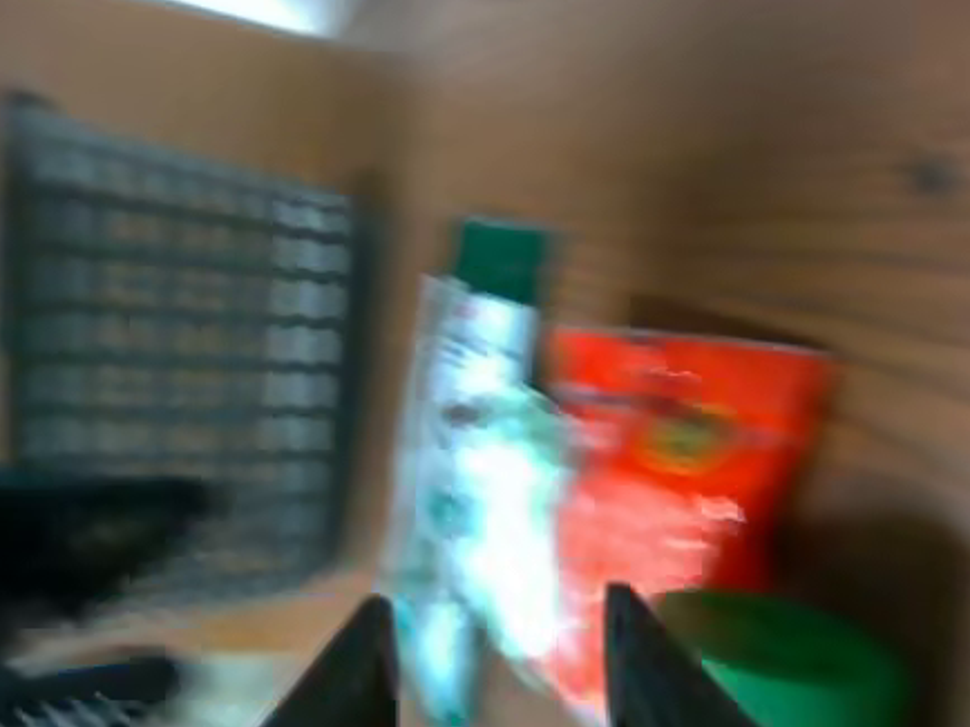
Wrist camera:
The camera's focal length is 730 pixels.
| forward end effector travel left to the red snack pack near <693, 408> (m) | 0.147 |
| the red snack pack near <693, 408> left-right offset relative to the gripper (m; use signs: + is right) | 0.071 |
